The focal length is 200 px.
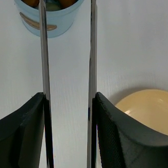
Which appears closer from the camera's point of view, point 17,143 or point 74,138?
point 17,143

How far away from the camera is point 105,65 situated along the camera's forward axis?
1.306 feet

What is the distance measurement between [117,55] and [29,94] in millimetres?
187

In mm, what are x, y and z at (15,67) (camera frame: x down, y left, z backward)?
(-30, 128, -366)

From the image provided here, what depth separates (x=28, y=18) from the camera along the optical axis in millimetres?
267

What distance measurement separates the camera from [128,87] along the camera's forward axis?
0.408m

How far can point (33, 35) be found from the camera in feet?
1.214

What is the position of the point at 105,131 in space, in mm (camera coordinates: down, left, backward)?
(24, -11, -105)

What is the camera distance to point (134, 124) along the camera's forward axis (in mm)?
91

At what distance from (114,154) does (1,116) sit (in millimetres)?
326

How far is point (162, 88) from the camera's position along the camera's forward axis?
0.421m

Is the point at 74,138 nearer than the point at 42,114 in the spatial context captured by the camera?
No

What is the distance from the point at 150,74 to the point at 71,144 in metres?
0.209

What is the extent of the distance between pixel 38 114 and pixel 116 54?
1.002 feet

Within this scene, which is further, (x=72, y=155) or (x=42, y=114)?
(x=72, y=155)

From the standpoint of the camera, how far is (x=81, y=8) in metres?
0.385

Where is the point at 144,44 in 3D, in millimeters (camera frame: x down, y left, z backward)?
(-80, -121, -411)

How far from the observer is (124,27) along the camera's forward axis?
15.84 inches

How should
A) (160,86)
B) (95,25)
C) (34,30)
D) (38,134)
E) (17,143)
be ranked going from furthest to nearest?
(160,86)
(95,25)
(34,30)
(38,134)
(17,143)

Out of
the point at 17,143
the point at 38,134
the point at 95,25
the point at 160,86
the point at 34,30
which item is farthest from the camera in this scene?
the point at 160,86

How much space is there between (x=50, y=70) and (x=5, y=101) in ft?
0.331

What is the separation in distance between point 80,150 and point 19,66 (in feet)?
0.649

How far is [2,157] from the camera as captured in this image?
0.196 feet
